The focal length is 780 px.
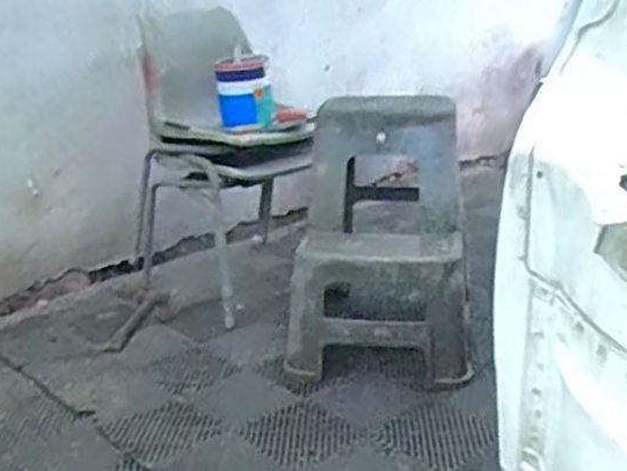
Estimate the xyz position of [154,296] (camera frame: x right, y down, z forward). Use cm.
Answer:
(-42.8, 16.4, 209.0)

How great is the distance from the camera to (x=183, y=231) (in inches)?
88.71

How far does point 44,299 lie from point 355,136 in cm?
100.4

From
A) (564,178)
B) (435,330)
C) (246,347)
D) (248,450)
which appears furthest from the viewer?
(246,347)

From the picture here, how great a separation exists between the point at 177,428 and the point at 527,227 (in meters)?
1.130

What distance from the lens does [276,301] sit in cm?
204.9

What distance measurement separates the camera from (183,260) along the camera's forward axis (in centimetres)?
226.8

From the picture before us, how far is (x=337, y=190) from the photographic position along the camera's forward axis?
177.4cm

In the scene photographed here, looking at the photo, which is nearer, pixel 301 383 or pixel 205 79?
pixel 301 383

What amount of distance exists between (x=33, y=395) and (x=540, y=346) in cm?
133.7

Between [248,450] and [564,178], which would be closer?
[564,178]

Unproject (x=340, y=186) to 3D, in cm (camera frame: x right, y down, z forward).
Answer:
(6.1, -11.3, 177.5)

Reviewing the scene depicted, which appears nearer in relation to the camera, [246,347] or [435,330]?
[435,330]

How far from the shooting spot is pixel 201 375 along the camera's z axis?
5.802 feet

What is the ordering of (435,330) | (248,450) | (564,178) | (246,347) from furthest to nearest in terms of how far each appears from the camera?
(246,347)
(435,330)
(248,450)
(564,178)

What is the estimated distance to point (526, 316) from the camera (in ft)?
1.958

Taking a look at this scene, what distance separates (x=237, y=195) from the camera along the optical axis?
2401 millimetres

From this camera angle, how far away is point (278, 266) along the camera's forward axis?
2.127 meters

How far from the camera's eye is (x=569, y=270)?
1.752 feet

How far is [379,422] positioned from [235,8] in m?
1.338

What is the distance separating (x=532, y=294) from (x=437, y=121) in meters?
1.210

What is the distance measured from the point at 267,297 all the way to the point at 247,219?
17.29 inches

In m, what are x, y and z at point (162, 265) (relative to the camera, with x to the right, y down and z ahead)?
(-0.435, 0.085, 2.239)
